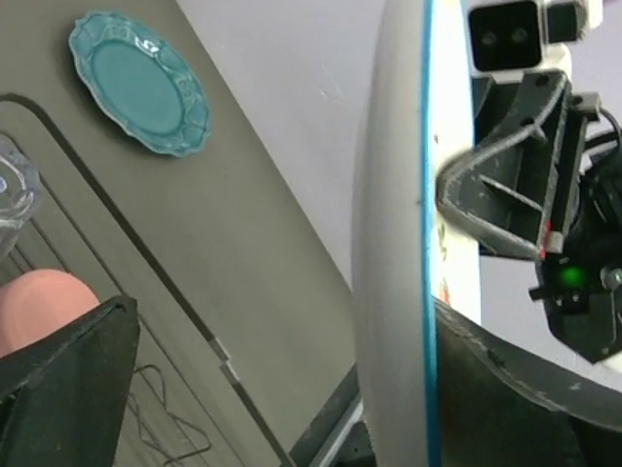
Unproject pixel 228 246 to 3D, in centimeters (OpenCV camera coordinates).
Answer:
(-10.3, 1.6, 68.9)

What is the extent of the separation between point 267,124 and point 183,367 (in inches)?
18.18

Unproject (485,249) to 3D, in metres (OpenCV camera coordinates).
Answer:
(0.090, 0.008, 0.297)

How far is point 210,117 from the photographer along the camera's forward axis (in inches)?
30.94

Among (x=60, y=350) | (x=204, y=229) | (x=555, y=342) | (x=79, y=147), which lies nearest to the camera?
(x=60, y=350)

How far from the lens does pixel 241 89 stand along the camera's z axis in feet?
2.92

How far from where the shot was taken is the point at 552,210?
0.30 meters

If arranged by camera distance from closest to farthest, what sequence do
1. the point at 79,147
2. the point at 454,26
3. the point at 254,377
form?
the point at 454,26 → the point at 79,147 → the point at 254,377

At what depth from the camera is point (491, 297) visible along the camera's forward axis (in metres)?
0.82

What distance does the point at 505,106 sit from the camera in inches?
12.56

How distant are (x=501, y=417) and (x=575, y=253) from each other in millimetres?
337

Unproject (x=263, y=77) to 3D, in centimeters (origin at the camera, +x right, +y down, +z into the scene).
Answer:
(-7.6, -24.4, 87.1)

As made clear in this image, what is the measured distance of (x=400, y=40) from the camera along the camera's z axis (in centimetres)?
11.9

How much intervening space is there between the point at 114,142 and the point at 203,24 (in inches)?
14.34

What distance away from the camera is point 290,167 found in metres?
0.89

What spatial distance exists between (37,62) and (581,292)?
0.55 meters

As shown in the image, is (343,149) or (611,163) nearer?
(611,163)

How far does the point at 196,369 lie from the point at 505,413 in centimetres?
50.6

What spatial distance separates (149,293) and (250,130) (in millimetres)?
385

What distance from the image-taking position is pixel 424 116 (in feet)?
0.36

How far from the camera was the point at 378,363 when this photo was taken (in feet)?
0.35

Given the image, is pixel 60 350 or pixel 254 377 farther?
pixel 254 377
